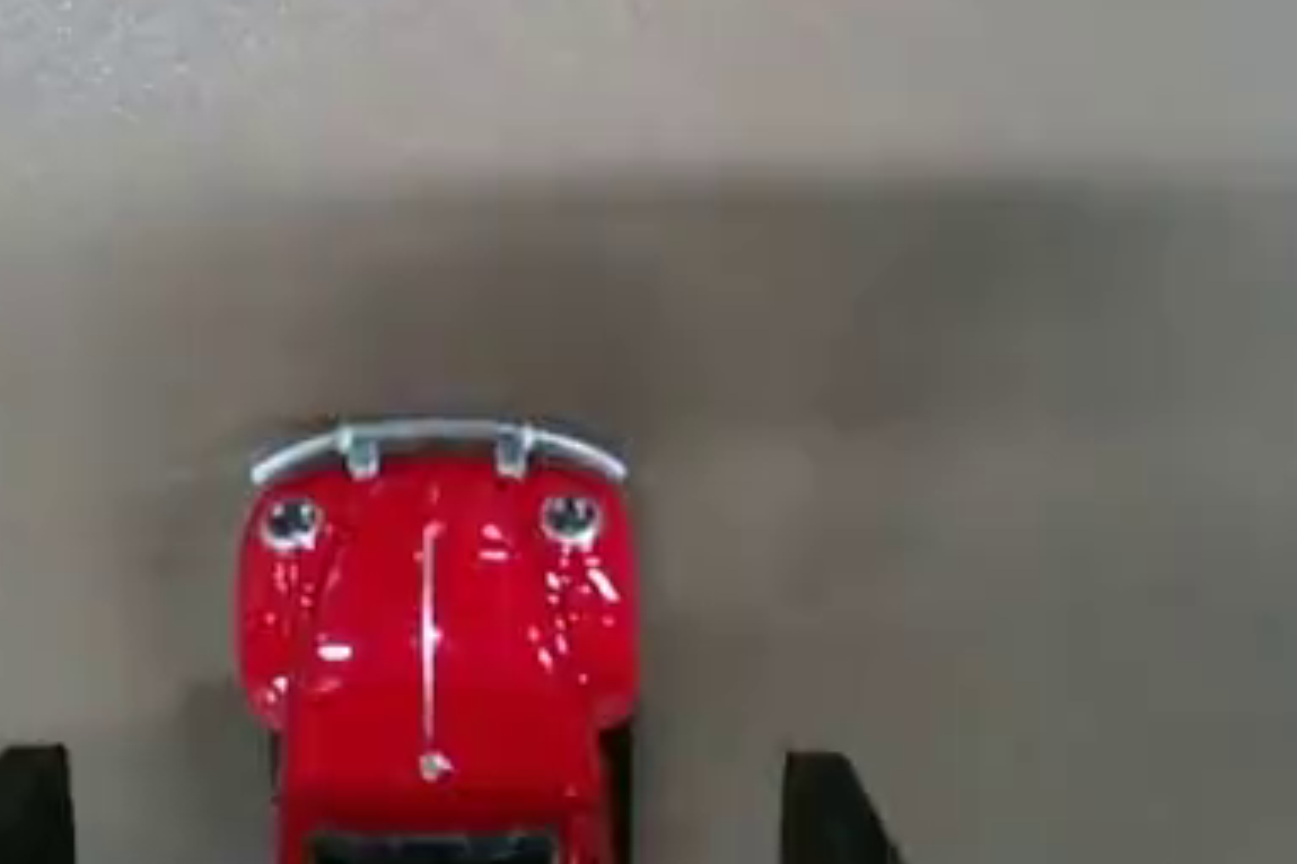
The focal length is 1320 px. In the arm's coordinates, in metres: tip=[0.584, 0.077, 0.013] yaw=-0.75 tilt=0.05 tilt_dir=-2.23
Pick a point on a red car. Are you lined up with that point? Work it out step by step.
Red car: at (435, 780)
Going straight down, the gripper lands at: (434, 780)
Error right in the image ≈ 0.002 m
Error up in the image ≈ 0.011 m
Image right, in the arm's axes = (cos(yaw), sin(yaw)) = (cos(-0.75), sin(-0.75)) = (0.732, -0.682)
Image up, in the arm's axes = (-sin(yaw), cos(yaw)) = (0.682, 0.732)
Move = error right × image right + error up × image up = 0.002 × (0.732, -0.682) + 0.011 × (0.682, 0.732) = (0.009, 0.007) m
New position = tip + move = (0.584, 0.077) + (0.009, 0.007) = (0.593, 0.084) m
Length of the move = √(0.009² + 0.007²) = 0.011 m
Lined up (within 0.02 m)? 0.011 < 0.02, so yes
